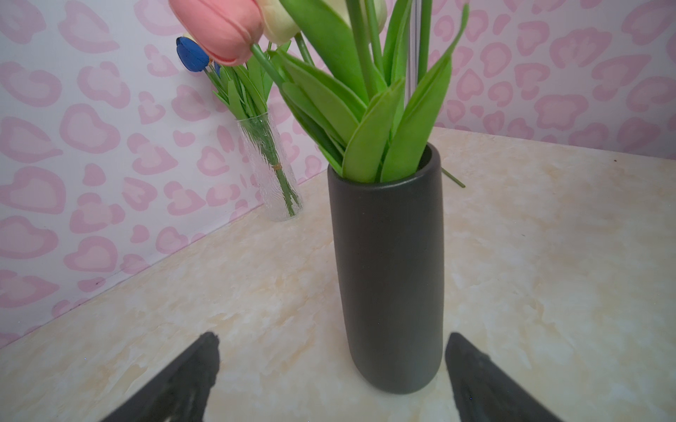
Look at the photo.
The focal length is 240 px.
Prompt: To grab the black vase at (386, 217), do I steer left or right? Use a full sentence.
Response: To grasp the black vase at (386, 217), the jaws have to slide right.

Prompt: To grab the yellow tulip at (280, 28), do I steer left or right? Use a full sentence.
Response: To grasp the yellow tulip at (280, 28), the jaws have to slide left.

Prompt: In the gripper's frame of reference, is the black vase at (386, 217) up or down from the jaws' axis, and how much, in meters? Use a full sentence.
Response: The up/down offset of the black vase at (386, 217) from the tool axis, in the end effector's frame, is 0.026 m up.

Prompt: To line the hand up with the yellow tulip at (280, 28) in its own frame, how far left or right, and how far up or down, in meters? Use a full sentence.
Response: The sideways and vertical offset from the gripper's axis to the yellow tulip at (280, 28) is 0.025 m to the left and 0.114 m up.

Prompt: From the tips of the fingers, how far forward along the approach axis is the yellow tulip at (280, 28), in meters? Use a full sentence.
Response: The fingertips would draw level with the yellow tulip at (280, 28) after a forward move of 0.100 m.

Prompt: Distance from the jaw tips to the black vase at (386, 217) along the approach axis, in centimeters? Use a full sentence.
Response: The axial distance from the jaws to the black vase at (386, 217) is 5.3 cm.

